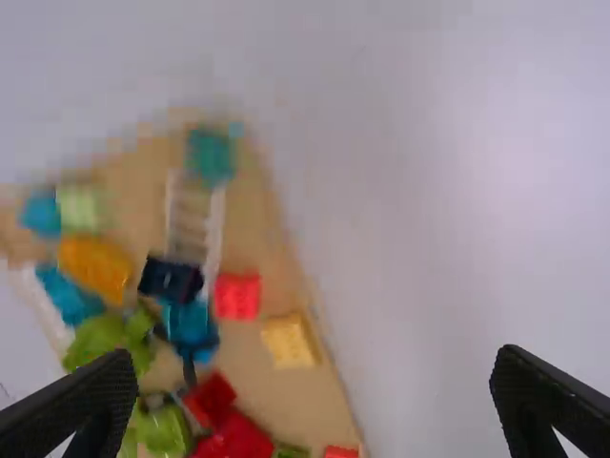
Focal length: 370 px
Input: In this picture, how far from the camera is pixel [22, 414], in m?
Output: 0.062
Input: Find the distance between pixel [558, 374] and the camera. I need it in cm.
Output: 7.5
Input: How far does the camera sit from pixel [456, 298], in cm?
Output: 27.0
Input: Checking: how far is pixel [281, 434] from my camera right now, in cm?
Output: 34.9
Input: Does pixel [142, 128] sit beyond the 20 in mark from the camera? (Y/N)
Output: N.
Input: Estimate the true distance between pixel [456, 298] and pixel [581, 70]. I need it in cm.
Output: 16.0
